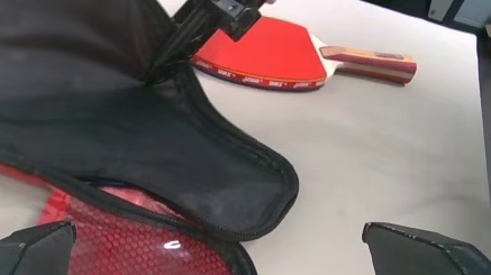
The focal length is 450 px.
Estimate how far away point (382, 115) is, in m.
0.402
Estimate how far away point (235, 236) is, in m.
0.239
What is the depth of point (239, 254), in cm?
23.8
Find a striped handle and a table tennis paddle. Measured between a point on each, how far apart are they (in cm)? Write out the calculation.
Striped handle: pixel (393, 67), depth ≈ 43.4 cm
Table tennis paddle: pixel (279, 55), depth ≈ 42.8 cm
Gap across the image ≈ 11.6 cm
Depth gap = 43.4 − 42.8 = 0.6 cm
Total distance = √(gap across the image² + depth gap²) = √(11.6² + 0.6²) = 11.6 cm
